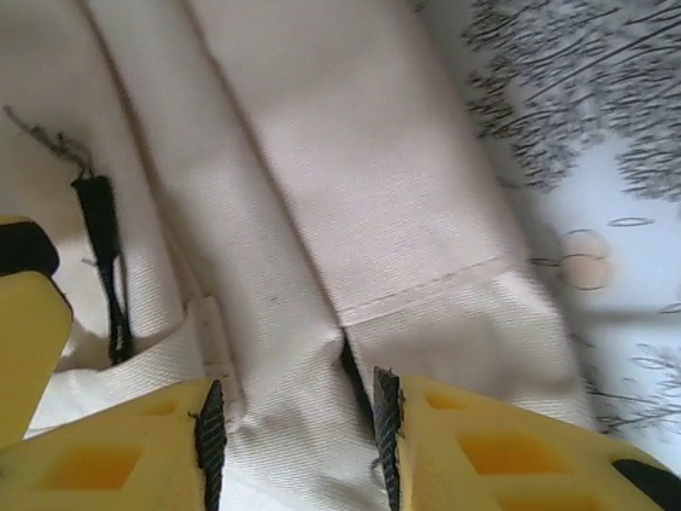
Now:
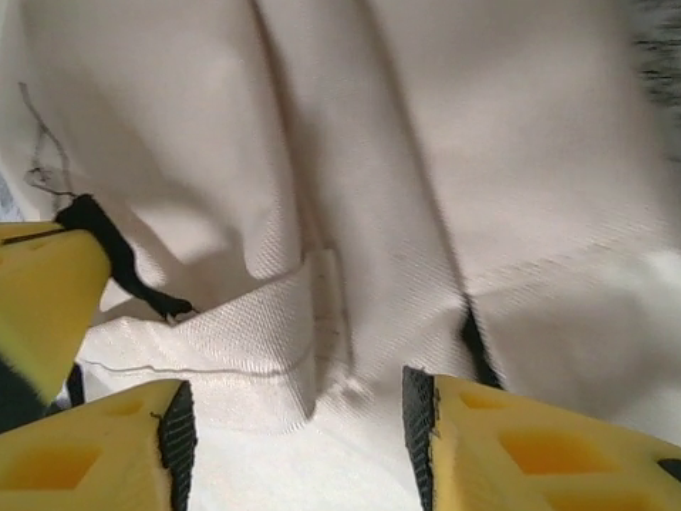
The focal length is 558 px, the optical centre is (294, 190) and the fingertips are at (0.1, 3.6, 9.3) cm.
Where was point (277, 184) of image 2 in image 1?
[150, 242]
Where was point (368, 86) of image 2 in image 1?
[229, 142]
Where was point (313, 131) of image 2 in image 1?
[180, 190]
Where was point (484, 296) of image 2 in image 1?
[357, 327]
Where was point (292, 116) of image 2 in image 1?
[157, 176]
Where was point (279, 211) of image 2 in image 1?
[153, 266]
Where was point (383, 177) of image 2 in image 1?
[251, 225]
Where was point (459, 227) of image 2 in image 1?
[328, 265]
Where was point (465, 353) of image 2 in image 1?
[345, 382]
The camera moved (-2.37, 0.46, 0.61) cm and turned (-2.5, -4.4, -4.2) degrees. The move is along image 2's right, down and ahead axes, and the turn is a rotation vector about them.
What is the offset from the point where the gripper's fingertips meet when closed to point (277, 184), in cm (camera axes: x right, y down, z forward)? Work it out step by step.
Match in image 1: (150, 242)
Lens distortion: small
Corrected for the turn = (150, 242) rotated by (2.5, 4.4, 4.2) degrees = (193, 208)
Parallax in x = 193 - 277 = -84 px
Pixels from centre = 193 - 294 = -101 px
Depth = (focal length · move right - pixels from centre · move ahead) / parallax = (558 · (-2.37) - (-101) · 0.61) / (-84) = (-1322.46 - (-61.61)) / (-84) = -1260.85 / (-84) = 15.0 cm
Right of the camera = (x - centre x) · depth / focal length = (277 - 294) · 15.0 / 558 = -0.5 cm
Down from the camera = (y - centre y) · depth / focal length = (184 - 190) · 15.0 / 558 = -0.2 cm
Offset = (right, down, depth) - fingertips = (-0.5, -0.2, 15.0) - (0.1, 3.6, 9.3) = (-0.6, -3.8, 5.7) cm
If I closed now, would that point be between the fingertips? no
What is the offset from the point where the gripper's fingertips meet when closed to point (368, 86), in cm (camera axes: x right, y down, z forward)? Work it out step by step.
Match in image 1: (229, 142)
Lens distortion: small
Corrected for the turn = (229, 142) rotated by (2.5, 4.4, 4.2) degrees = (276, 115)
Parallax in x = 276 - 368 = -92 px
Pixels from centre = 276 - 294 = -18 px
Depth = (focal length · move right - pixels from centre · move ahead) / parallax = (558 · (-2.37) - (-18) · 0.61) / (-92) = (-1322.46 - (-10.98)) / (-92) = -1311.48 / (-92) = 14.3 cm
Right of the camera = (x - centre x) · depth / focal length = (368 - 294) · 14.3 / 558 = 1.9 cm
Down from the camera = (y - centre y) · depth / focal length = (86 - 190) · 14.3 / 558 = -2.7 cm
Offset = (right, down, depth) - fingertips = (1.9, -2.7, 14.3) - (0.1, 3.6, 9.3) = (1.8, -6.3, 5.0) cm
If I closed now, would that point be between the fingertips? no
